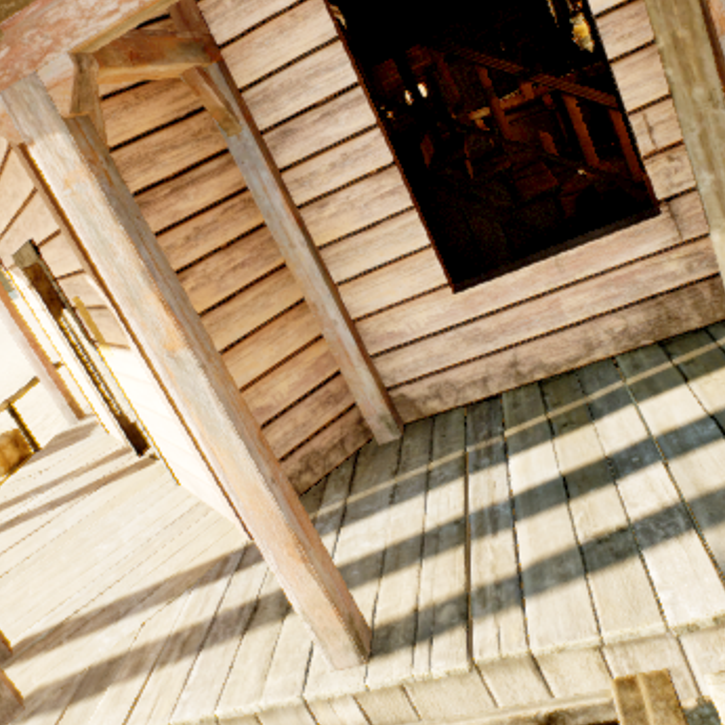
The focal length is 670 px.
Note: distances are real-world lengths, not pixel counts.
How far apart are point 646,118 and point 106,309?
3309 mm

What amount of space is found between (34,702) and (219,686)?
4.21 ft

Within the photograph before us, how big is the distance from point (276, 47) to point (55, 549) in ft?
14.0

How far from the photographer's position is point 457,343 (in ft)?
14.5

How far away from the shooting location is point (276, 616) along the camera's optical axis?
348cm

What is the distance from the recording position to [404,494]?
3.96m

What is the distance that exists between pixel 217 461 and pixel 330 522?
1563 mm

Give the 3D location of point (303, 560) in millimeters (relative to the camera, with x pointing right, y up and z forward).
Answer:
(-246, -785, 2761)

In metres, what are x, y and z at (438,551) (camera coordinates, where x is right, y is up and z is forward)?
(0.36, -0.91, 3.39)

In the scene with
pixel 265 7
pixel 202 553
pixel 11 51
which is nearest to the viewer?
pixel 11 51

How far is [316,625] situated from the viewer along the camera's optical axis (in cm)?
289

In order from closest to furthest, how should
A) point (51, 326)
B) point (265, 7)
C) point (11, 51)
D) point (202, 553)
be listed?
point (11, 51), point (265, 7), point (202, 553), point (51, 326)

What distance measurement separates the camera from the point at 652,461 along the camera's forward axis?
10.8 ft

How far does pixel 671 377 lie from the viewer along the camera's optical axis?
3.85 m

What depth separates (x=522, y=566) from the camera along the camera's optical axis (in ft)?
10.0

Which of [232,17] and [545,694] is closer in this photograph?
[545,694]

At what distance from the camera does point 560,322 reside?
4.28 meters

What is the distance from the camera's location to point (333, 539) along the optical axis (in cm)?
388

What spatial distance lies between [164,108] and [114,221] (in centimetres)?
185

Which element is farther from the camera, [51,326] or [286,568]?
[51,326]

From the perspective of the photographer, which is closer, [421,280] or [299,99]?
[299,99]

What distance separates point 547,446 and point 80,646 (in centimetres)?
295

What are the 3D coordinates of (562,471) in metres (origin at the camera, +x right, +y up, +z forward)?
(1.00, -0.54, 3.52)
